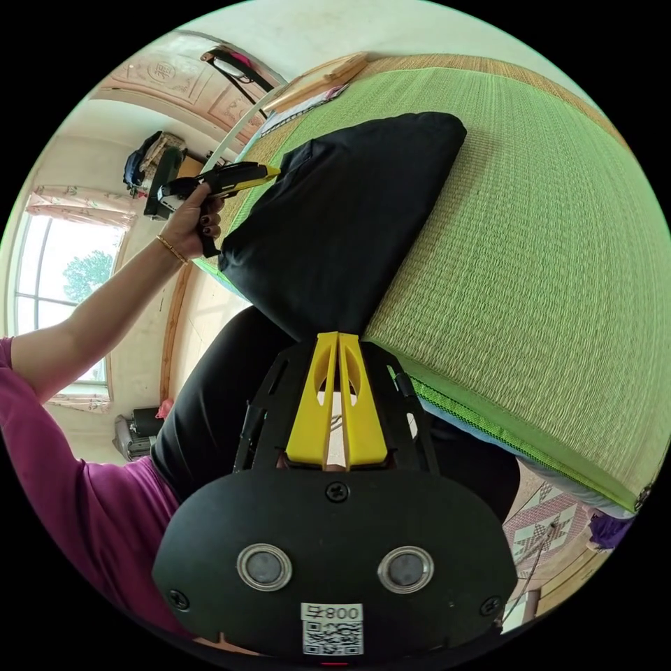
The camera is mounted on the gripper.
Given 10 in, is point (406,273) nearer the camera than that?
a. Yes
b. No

a. Yes

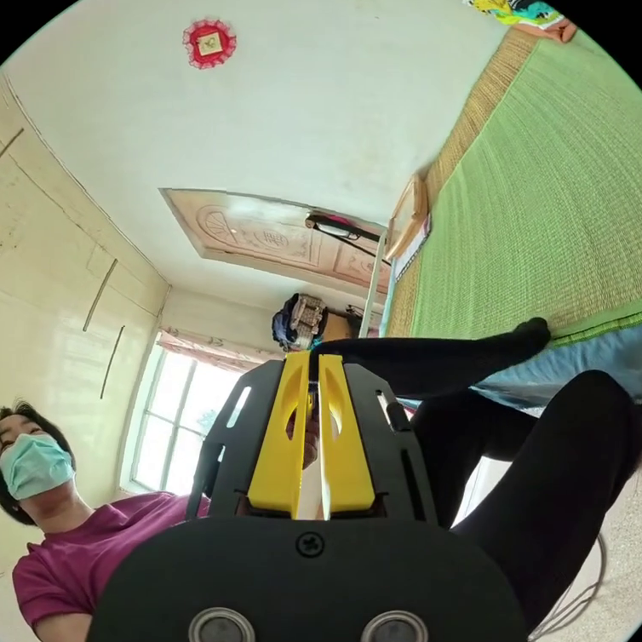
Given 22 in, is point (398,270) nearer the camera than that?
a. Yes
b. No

b. No

